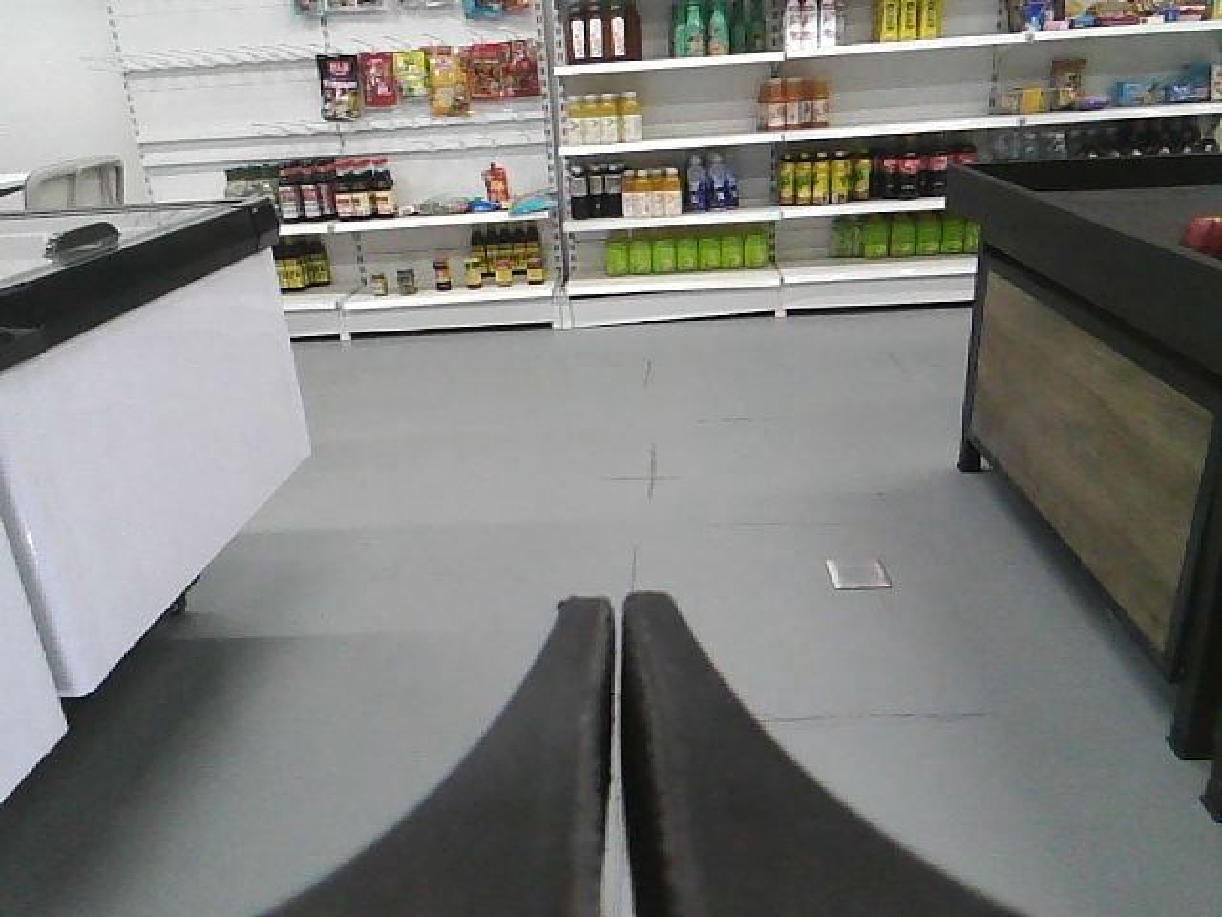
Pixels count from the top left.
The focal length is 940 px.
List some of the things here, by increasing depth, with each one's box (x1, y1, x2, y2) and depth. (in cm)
- black and wood counter: [947, 155, 1222, 758]; 164.3 cm
- green bottle: [680, 0, 706, 57]; 363.4 cm
- white metal shelf: [565, 206, 781, 235]; 386.0 cm
- white metal shelf: [565, 267, 781, 298]; 390.1 cm
- white metal shelf: [779, 254, 978, 287]; 393.9 cm
- green bottle: [890, 212, 916, 258]; 395.4 cm
- green bottle: [861, 214, 890, 258]; 396.3 cm
- white metal shelf: [342, 279, 556, 313]; 397.9 cm
- snack bag: [393, 50, 428, 99]; 398.1 cm
- snack bag: [317, 55, 363, 122]; 398.6 cm
- snack bag: [359, 52, 399, 107]; 398.7 cm
- snack bag: [426, 46, 470, 117]; 401.0 cm
- green bottle: [605, 233, 628, 277]; 402.4 cm
- green bottle: [628, 233, 653, 275]; 404.0 cm

